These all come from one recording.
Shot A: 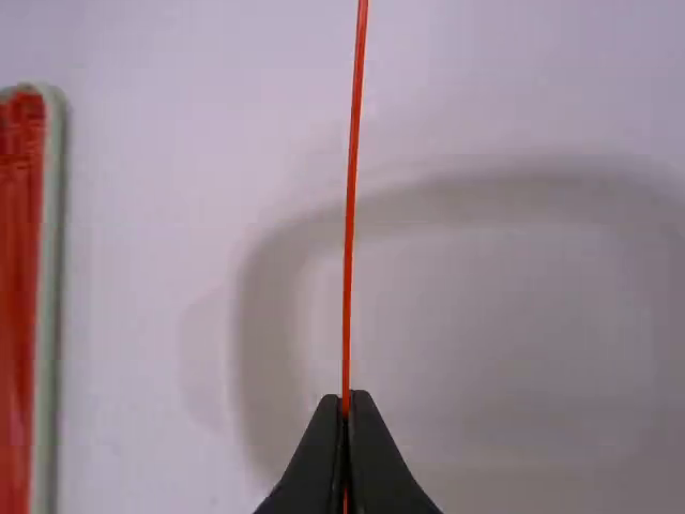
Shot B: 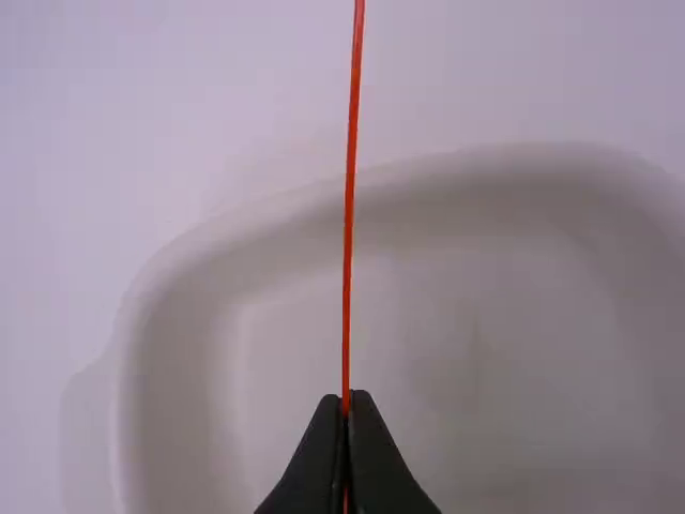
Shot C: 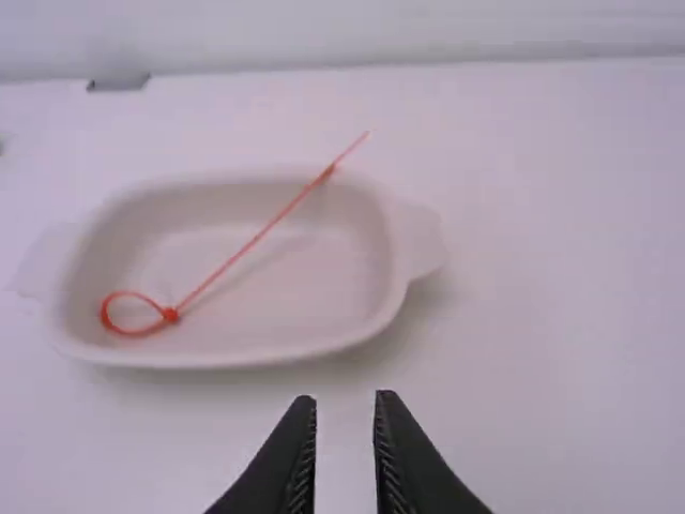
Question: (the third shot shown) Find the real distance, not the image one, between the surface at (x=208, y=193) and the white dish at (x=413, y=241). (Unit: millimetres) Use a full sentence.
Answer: Measured point to point, the surface at (x=208, y=193) and the white dish at (x=413, y=241) are 147 millimetres apart.

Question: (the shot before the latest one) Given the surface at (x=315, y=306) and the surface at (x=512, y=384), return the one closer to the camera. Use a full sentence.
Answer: Of the surface at (x=315, y=306) and the surface at (x=512, y=384), nearest the camera position is the surface at (x=512, y=384).

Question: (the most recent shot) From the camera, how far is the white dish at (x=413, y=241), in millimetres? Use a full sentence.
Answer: In camera coordinates, the white dish at (x=413, y=241) has a depth of 243 millimetres.

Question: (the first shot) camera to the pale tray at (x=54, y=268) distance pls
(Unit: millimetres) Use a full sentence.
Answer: Looking through the camera, the pale tray at (x=54, y=268) is about 282 millimetres away.

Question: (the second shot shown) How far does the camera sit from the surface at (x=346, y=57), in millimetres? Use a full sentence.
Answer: Looking through the camera, the surface at (x=346, y=57) is about 192 millimetres away.

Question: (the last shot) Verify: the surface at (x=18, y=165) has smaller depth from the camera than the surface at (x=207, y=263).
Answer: No

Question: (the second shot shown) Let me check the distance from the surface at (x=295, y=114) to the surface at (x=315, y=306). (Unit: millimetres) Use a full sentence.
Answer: The distance from the surface at (x=295, y=114) to the surface at (x=315, y=306) is 89 millimetres.

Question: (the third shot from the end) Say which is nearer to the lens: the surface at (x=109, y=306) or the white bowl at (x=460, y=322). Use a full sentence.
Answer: Of the surface at (x=109, y=306) and the white bowl at (x=460, y=322), the shallower in depth is the white bowl at (x=460, y=322).

